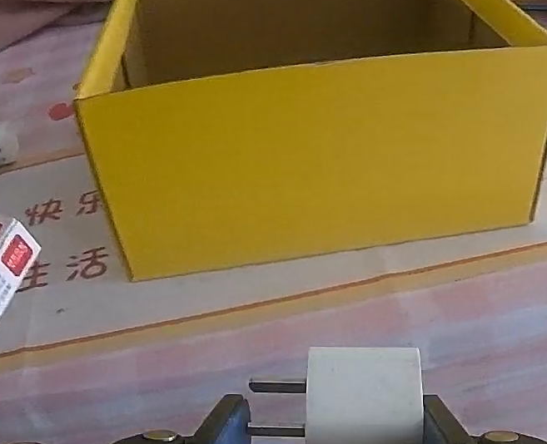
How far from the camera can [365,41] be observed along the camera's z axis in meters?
0.496

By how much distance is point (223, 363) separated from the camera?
0.999ft

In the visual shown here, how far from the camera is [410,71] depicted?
11.21 inches

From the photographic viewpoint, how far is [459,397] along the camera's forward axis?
34.3 centimetres

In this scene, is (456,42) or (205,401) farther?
(456,42)

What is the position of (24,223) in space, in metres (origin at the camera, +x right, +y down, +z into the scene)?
(-0.174, -0.001, 0.410)

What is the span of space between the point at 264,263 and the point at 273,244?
16 millimetres

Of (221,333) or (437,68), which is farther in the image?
(221,333)

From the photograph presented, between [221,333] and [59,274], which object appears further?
[59,274]

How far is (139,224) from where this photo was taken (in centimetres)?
32.6

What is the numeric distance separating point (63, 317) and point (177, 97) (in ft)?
0.478

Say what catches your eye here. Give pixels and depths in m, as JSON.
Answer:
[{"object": "white plug adapter", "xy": [365, 405], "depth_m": 0.125}, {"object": "open yellow cardboard box", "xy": [323, 157], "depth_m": 0.312}]

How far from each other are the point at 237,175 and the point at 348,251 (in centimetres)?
8.5

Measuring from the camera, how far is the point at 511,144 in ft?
1.047

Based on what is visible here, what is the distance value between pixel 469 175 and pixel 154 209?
0.171 metres

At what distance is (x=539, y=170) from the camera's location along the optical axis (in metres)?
0.333

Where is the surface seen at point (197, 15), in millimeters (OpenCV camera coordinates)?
(-61, -163, 470)

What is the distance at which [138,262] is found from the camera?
0.344 metres
